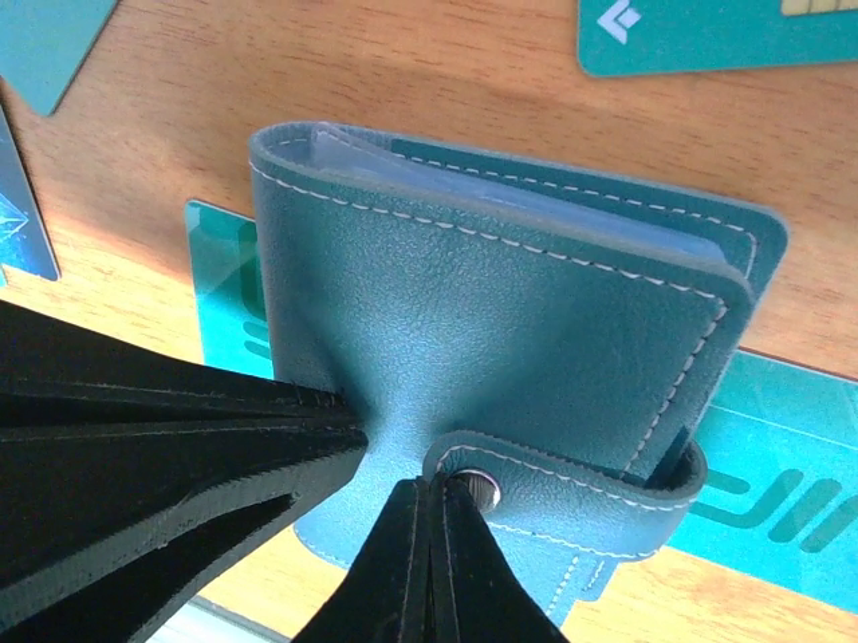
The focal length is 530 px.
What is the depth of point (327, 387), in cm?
9.9
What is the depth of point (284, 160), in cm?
7.6
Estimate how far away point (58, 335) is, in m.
0.072
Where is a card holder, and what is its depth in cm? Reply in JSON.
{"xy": [528, 322], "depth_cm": 7.4}
